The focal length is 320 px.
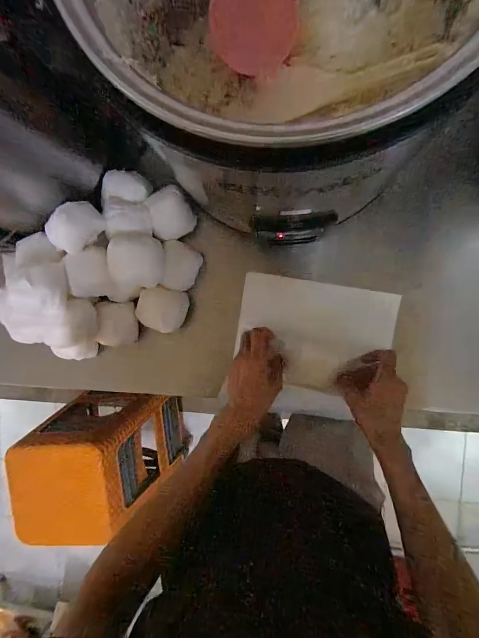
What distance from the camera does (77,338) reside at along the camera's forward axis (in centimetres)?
52.9

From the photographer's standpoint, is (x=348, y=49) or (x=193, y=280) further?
(x=193, y=280)

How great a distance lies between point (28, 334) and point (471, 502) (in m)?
1.65

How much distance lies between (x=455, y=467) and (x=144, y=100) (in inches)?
64.57

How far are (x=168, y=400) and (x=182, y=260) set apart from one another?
0.81 m

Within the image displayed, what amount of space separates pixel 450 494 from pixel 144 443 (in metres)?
1.23

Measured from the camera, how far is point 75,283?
49.3cm

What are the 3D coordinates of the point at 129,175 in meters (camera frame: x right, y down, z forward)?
(-0.182, -0.238, 0.536)

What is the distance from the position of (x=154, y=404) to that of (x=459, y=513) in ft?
4.24

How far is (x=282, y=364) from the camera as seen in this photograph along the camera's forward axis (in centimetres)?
51.7

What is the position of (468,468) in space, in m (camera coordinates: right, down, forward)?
(0.925, 0.604, 1.309)

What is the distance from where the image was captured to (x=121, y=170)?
53.2cm

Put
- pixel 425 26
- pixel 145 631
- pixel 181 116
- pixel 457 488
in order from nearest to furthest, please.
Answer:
pixel 181 116
pixel 425 26
pixel 145 631
pixel 457 488

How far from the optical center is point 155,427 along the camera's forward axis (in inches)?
43.45

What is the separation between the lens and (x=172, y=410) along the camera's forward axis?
1238 mm

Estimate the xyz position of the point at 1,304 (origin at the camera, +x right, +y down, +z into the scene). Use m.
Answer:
(-0.357, -0.021, 0.486)

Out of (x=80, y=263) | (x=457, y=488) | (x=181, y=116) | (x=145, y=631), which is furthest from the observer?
(x=457, y=488)

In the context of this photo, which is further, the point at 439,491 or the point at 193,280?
the point at 439,491

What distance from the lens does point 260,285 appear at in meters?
0.57

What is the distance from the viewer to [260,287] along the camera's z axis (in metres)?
0.57

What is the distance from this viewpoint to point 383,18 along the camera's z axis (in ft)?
1.13

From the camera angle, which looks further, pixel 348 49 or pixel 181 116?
pixel 348 49

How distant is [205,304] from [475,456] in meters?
1.27
